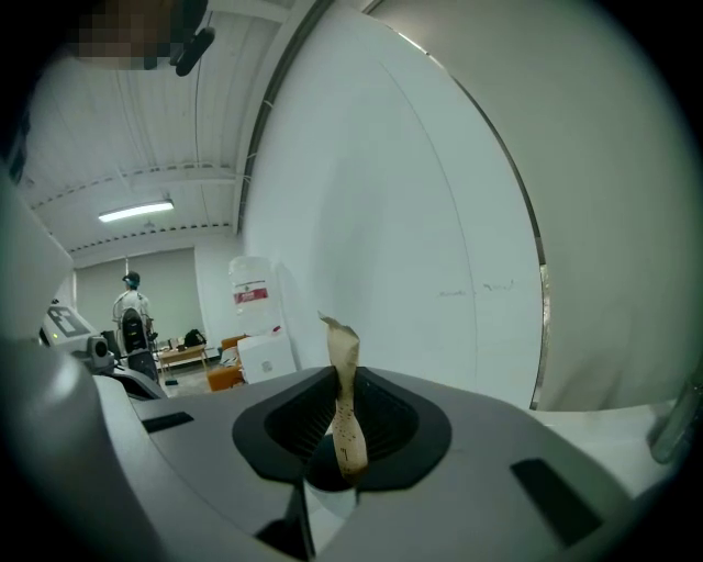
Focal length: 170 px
What depth would a depth sensor at the camera report for the spot at pixel 235,222?

311 cm.

am i right that the spot at pixel 226,371 is further from camera than the spot at pixel 213,291

No.

How do the spot at pixel 220,289 and the spot at pixel 296,319 compare, which is closer to the camera?

The spot at pixel 296,319.

Determine the distance from the spot at pixel 296,319 to the spot at pixel 226,223.

409 cm.

